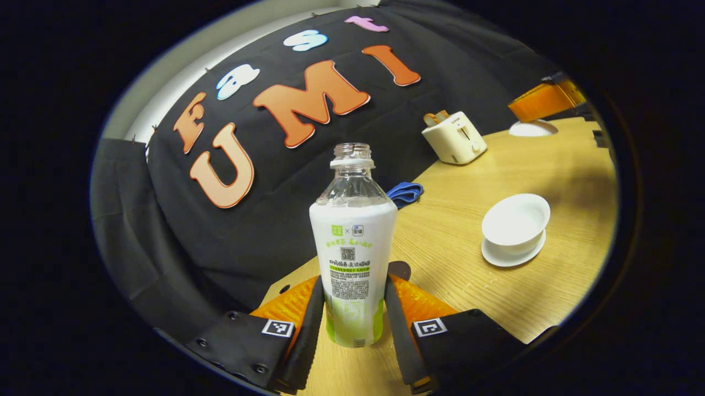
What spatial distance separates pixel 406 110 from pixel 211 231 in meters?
0.95

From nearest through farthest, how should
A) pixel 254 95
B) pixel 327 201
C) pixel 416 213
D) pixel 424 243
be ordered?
pixel 327 201 → pixel 424 243 → pixel 416 213 → pixel 254 95

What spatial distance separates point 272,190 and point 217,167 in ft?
0.88

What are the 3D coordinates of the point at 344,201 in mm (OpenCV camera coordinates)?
(-4, 1, 93)

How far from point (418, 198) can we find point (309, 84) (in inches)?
22.78

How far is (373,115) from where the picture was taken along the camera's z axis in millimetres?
561

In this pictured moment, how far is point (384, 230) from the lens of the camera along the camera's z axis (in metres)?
0.09

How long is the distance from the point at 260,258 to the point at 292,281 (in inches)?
7.32

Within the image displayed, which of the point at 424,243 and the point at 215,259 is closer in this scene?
the point at 424,243

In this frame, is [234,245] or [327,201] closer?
[327,201]

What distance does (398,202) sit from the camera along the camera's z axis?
49.7 cm

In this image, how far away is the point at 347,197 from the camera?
9.5 centimetres

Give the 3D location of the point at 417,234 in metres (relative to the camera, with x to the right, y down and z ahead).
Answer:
(0.122, 0.070, 0.306)

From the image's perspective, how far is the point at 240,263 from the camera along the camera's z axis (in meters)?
0.58

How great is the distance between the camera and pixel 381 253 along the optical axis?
98 millimetres

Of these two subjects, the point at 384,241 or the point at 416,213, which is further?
the point at 416,213

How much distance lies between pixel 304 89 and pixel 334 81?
0.12m

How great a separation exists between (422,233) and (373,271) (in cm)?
23.2

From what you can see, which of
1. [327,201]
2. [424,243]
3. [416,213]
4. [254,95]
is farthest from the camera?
[254,95]

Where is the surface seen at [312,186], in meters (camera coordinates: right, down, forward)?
(-0.133, -0.054, 0.583)

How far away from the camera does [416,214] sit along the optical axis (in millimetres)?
387

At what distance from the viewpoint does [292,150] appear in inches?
21.27

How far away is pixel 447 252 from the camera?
20.8 cm
